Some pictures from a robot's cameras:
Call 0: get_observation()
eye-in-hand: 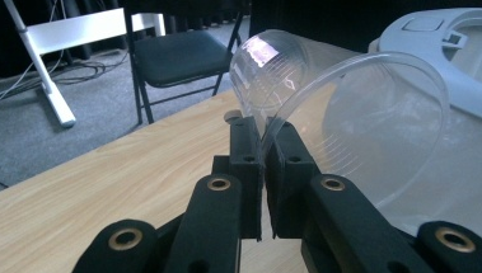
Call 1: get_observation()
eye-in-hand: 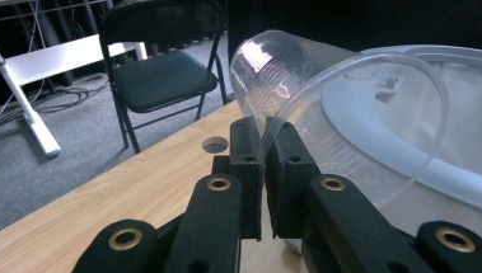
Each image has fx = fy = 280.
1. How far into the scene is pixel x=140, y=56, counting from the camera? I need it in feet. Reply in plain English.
Pixel x=140, y=56 appears at a camera distance of 6.0 feet.
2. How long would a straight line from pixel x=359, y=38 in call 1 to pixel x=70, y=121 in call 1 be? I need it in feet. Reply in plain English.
A string stretched from pixel x=359, y=38 in call 1 to pixel x=70, y=121 in call 1 would measure 5.3 feet.
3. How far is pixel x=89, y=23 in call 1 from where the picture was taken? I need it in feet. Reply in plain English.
The photo places pixel x=89, y=23 in call 1 at a depth of 5.6 feet.
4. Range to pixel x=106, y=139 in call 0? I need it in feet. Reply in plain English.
The range from the camera to pixel x=106, y=139 in call 0 is 4.4 feet.
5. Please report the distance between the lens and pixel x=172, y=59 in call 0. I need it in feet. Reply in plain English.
The distance between the lens and pixel x=172, y=59 in call 0 is 3.4 feet.
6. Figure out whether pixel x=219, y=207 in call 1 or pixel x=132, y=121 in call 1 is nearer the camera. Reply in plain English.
In the depth comparison of pixel x=132, y=121 in call 1 and pixel x=219, y=207 in call 1, the closer one is pixel x=219, y=207 in call 1.
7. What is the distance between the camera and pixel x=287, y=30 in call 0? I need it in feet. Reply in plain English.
Relative to the camera, pixel x=287, y=30 in call 0 sits at a depth of 4.7 feet.
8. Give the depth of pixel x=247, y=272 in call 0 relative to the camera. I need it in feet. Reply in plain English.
The z-distance from the camera to pixel x=247, y=272 in call 0 is 1.0 feet.
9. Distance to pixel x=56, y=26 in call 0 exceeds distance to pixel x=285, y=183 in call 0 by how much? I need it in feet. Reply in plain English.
Along the optical axis, pixel x=56, y=26 in call 0 is offset behind pixel x=285, y=183 in call 0 by 4.4 feet.
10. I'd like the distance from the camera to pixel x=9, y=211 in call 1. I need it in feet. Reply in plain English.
Pixel x=9, y=211 in call 1 appears at a camera distance of 3.7 feet.
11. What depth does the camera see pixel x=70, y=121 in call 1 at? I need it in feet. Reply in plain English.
Pixel x=70, y=121 in call 1 appears at a camera distance of 5.2 feet.
